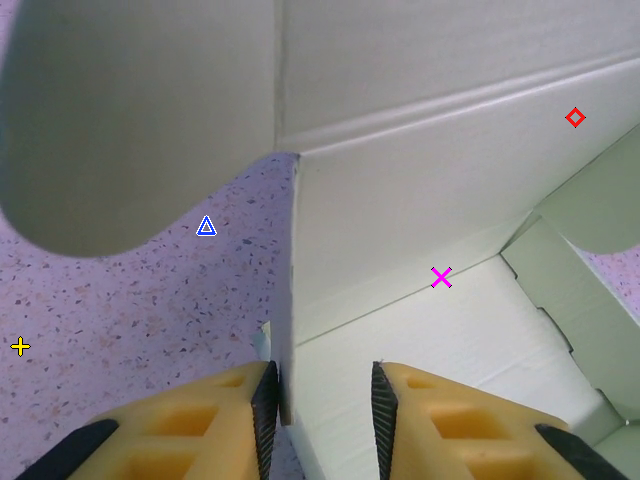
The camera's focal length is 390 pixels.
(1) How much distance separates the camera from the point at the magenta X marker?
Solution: 20.0 centimetres.
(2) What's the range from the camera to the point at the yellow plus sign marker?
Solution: 17.1 centimetres.
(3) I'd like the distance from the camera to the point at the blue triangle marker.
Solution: 21.2 centimetres.
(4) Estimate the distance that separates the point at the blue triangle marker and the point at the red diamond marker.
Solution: 17.2 centimetres.
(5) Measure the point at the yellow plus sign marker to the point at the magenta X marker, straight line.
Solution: 19.9 centimetres.
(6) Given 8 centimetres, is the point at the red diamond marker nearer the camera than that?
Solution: Nope.
